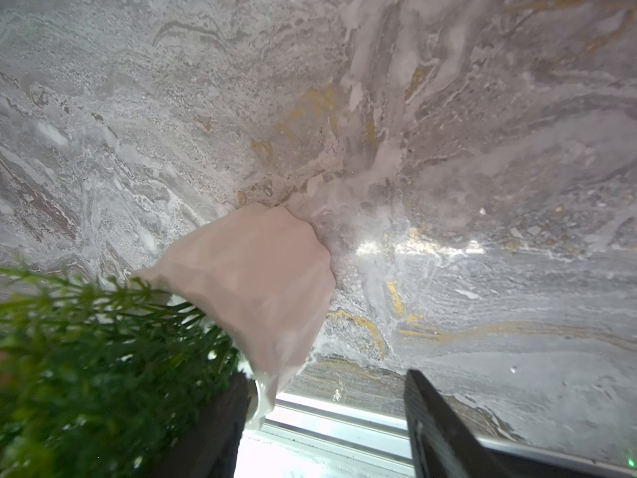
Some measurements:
Question: If I'm looking through this camera, how far away is point <501, 244>?
Answer: 0.131 m

Question: does point <536, 325> sit closer to the lens than point <339, 455> does
Answer: Yep

Question: Distance of point <554, 145> relative to point <339, 455>?
Answer: 0.267 m

Question: Nearer to camera: point <18, 183>, or point <554, 145>?
Answer: Point <554, 145>

Question: Need to know the nearer one: point <316, 284> or point <363, 445>.
Answer: Point <316, 284>

